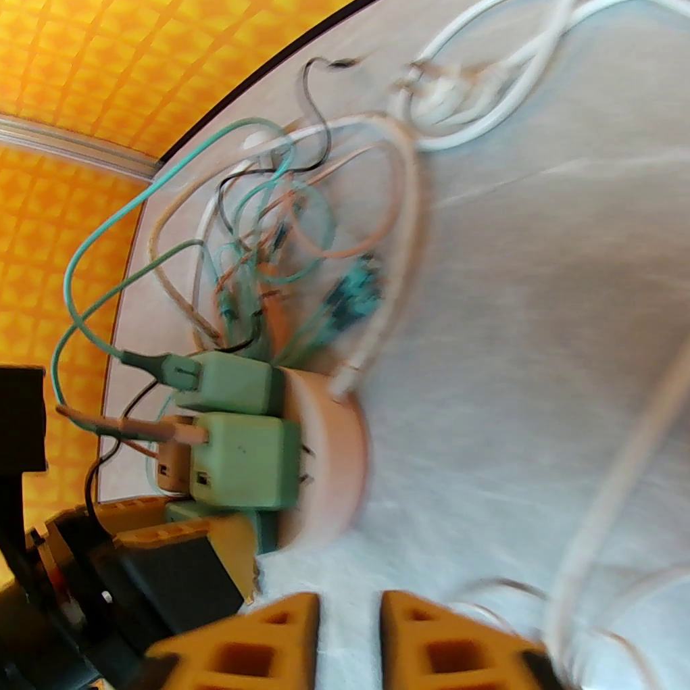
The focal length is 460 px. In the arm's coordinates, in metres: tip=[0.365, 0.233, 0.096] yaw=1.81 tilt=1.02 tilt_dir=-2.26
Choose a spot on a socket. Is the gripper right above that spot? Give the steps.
Socket: at (333, 463)
Spot straight below the gripper: (514, 544)
Error right in the image ≈ -0.078 m
Error up in the image ≈ 0.036 m
Image right, in the arm's axes = (cos(yaw), sin(yaw)) = (cos(1.81), sin(1.81)) = (-0.237, 0.972)
Image up, in the arm's axes = (-sin(yaw), cos(yaw)) = (-0.972, -0.237)
Move = error right × image right + error up × image up = -0.078 × (-0.237, 0.972) + 0.036 × (-0.972, -0.237) = (-0.017, -0.084) m
Goal = tip + move = (0.365, 0.233) + (-0.017, -0.084) = (0.348, 0.149) m
Length of the move = √((-0.017)² + (-0.084)²) = 0.086 m
Lined up (within 0.02 m)? 0.086 ≥ 0.02, so no
